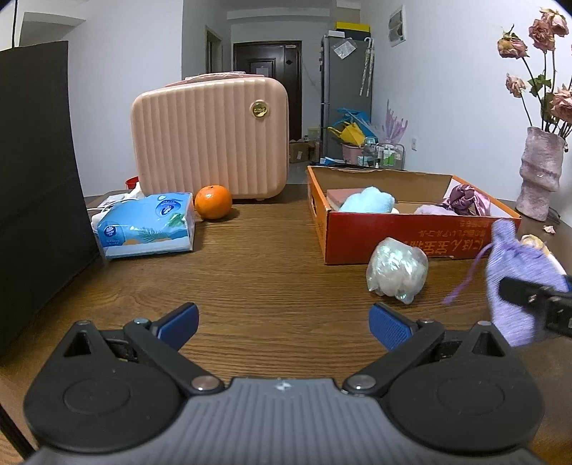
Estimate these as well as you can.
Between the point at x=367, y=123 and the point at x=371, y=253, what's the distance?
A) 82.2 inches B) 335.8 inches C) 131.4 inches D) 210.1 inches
A
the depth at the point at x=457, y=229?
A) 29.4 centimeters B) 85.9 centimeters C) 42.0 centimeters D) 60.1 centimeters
A
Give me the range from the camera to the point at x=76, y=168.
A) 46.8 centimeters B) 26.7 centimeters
B
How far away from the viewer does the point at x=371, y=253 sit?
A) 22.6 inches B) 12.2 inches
B
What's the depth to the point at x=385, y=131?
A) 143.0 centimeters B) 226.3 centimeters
B
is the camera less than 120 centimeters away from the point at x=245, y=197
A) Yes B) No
A
